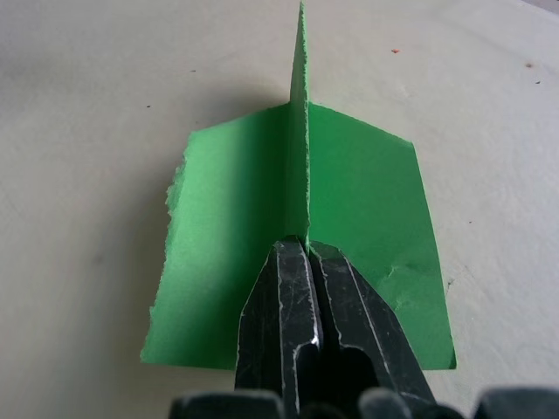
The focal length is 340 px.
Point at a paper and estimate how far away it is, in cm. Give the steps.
Position in the image: (274, 172)
Opposite edges: (171, 187), (422, 187)
Apparent size = 422 - 171 = 251 px
Real size ≈ 9.6 cm
Depth = focal length × real size / apparent size = 340 × 9.6 / 251 = 13.0 cm
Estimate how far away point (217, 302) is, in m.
0.101
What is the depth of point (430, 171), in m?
0.145
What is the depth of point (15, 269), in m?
0.130
